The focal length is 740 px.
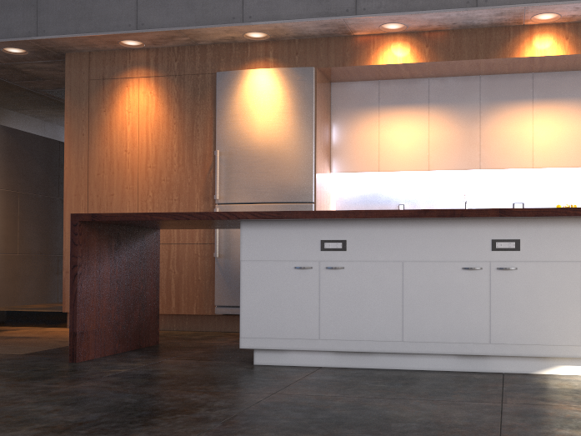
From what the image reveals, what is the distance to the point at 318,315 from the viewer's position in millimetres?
4523

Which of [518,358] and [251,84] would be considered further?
[251,84]

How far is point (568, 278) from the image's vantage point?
411 cm

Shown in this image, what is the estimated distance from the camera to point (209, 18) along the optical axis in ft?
21.8

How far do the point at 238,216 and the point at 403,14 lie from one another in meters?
2.60

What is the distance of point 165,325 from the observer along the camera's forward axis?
23.5 ft

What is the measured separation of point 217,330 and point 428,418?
4.23 metres

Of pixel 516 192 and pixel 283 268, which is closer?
pixel 283 268

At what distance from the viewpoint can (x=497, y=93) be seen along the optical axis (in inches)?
271

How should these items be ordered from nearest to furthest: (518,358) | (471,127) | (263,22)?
(518,358)
(263,22)
(471,127)

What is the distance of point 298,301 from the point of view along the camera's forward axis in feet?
15.0

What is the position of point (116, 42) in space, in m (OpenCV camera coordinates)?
(-1.63, -1.64, 7.20)

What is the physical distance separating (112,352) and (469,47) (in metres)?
3.90

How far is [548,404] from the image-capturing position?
325 cm

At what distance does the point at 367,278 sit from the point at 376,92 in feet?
10.5

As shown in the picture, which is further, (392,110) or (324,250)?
(392,110)

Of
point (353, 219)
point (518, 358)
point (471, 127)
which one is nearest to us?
point (518, 358)

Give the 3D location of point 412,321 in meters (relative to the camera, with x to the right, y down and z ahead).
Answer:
(0.73, 0.62, 4.35)

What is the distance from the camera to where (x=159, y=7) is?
22.2 feet

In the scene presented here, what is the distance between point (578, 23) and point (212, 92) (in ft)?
11.0

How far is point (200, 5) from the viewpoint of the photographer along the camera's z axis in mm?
6666

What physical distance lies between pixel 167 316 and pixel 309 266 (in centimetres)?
299

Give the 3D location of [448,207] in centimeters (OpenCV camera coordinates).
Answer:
(156, -11, 718)
